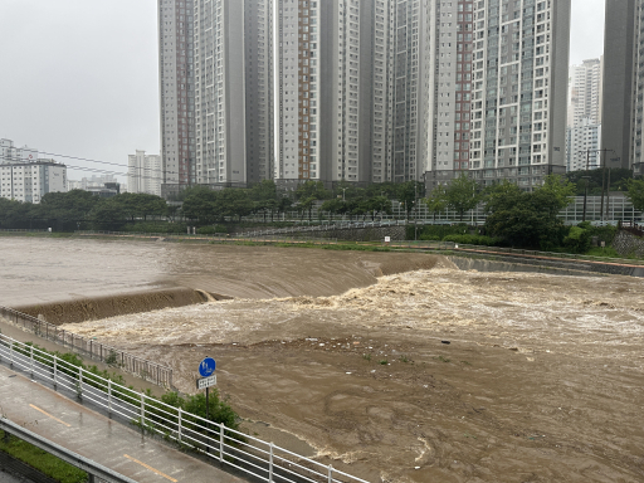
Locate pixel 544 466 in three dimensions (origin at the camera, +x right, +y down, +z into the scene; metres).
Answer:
(5.87, 5.95, 13.80)

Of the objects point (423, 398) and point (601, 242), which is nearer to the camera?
point (423, 398)

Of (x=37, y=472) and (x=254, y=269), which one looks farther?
(x=254, y=269)

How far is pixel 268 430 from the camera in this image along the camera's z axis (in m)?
15.7

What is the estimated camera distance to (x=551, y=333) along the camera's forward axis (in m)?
29.1

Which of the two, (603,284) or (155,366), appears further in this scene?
(603,284)

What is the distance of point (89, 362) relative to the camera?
2104cm

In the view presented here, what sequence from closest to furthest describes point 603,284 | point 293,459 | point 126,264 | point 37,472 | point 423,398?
point 37,472 → point 293,459 → point 423,398 → point 603,284 → point 126,264

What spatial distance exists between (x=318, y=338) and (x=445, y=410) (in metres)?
11.0

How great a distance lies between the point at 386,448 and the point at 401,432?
4.00 feet

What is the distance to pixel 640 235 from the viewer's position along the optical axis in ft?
200

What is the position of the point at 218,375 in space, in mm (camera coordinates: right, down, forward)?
(-4229, 5469, 21334)

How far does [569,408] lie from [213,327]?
18966mm

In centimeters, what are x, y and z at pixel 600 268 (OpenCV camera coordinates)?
(2797, 274, 5262)

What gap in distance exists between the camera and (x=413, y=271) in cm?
5650

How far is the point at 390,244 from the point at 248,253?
1907 centimetres

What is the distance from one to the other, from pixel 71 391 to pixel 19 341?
7.49 meters

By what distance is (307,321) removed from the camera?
106ft

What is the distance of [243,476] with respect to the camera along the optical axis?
10.9 meters

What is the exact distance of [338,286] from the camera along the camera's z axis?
45.6 m

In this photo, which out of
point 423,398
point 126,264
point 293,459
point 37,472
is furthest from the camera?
point 126,264

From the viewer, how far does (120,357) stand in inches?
892

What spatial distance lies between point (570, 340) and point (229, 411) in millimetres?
21067
